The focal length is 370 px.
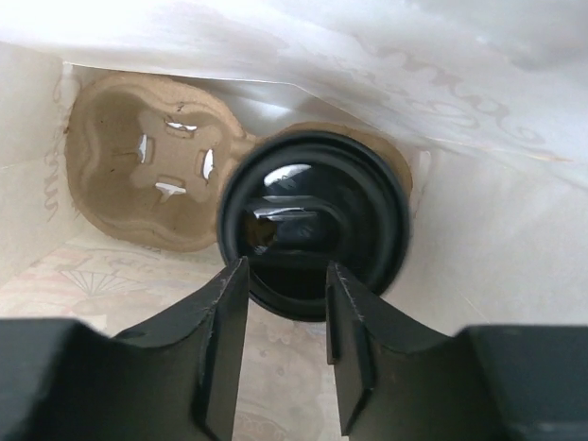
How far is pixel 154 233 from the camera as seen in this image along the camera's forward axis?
11.05 inches

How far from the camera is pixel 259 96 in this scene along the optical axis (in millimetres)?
251

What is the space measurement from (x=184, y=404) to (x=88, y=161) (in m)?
0.248

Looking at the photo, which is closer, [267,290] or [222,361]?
[222,361]

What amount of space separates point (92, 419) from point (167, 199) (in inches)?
9.79

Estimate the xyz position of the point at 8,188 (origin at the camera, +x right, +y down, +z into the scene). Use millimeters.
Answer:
(-156, -18, 200)

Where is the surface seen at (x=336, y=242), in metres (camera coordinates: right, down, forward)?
(0.018, 0.009, 0.162)

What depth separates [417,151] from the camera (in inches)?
10.31

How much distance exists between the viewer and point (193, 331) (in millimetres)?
71

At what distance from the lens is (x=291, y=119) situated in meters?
0.259

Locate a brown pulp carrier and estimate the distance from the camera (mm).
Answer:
(150, 175), 269 mm

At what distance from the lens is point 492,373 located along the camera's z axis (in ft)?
0.107

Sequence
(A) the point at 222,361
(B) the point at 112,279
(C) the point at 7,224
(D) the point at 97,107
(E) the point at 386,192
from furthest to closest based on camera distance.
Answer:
(D) the point at 97,107 → (B) the point at 112,279 → (C) the point at 7,224 → (E) the point at 386,192 → (A) the point at 222,361

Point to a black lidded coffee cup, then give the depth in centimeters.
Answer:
[316, 218], 16.0 centimeters

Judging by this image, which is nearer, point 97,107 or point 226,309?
point 226,309

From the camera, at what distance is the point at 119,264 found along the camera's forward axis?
245 millimetres

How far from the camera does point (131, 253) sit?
264mm

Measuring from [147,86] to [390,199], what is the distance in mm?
184

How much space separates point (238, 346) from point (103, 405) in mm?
80
